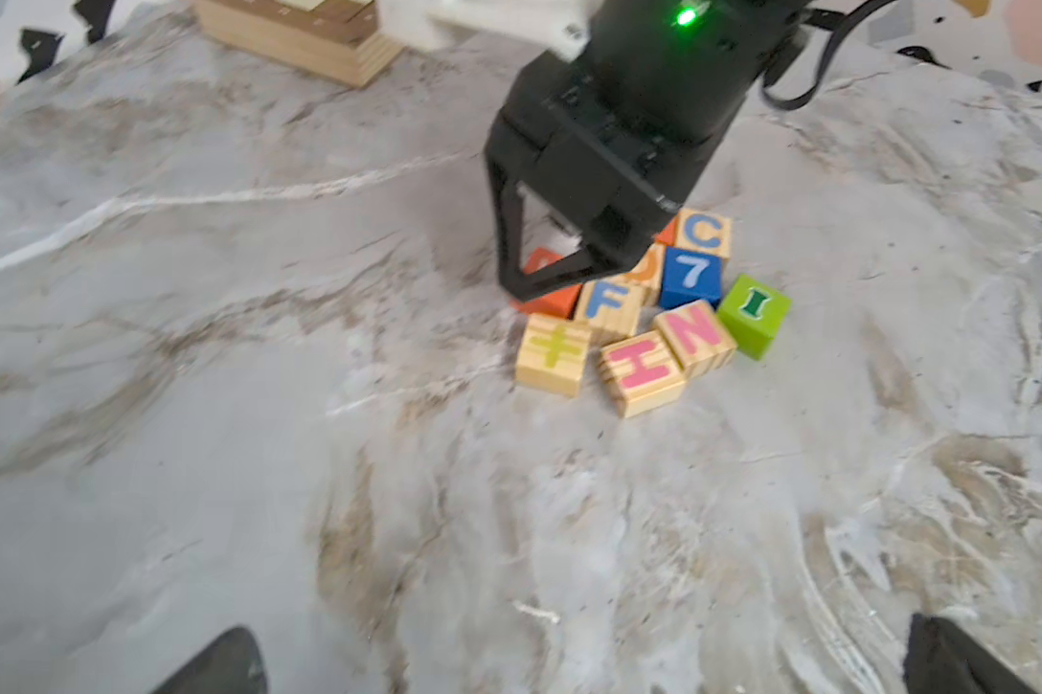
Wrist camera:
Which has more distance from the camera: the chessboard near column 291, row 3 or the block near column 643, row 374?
The chessboard.
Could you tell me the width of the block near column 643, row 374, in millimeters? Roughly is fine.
Approx. 34 millimeters.
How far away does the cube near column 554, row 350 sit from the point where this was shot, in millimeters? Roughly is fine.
Approx. 293 millimeters.
